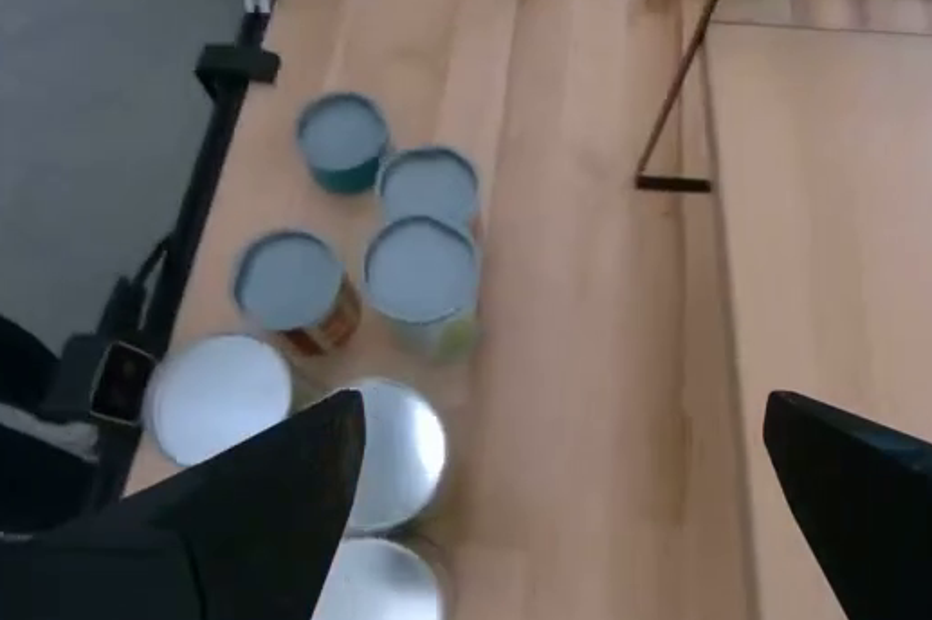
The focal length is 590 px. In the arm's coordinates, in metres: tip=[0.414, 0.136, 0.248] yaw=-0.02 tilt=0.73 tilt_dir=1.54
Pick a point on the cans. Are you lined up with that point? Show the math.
Cans: pixel (388, 271)
Spot straight below the gripper: (531, 501)
Error right in the image: about -0.079 m
Error up in the image: about 0.112 m
Image right, in the arm's axes = (cos(yaw), sin(yaw)) = (cos(-0.02), sin(-0.02)) = (1.000, -0.020)
Image up, in the arm's axes = (-sin(yaw), cos(yaw)) = (0.020, 1.000)
Move = error right * image right + error up * image up = -0.079 * (1.000, -0.020) + 0.112 * (0.020, 1.000) = (-0.077, 0.114) m
Target = tip + move = (0.414, 0.136) + (-0.077, 0.114) = (0.337, 0.250) m
Distance to move = sqrt((-0.077)^2 + 0.114^2) = 0.138 m
Lined up (within 0.02 m)? 0.138 >= 0.02, so no
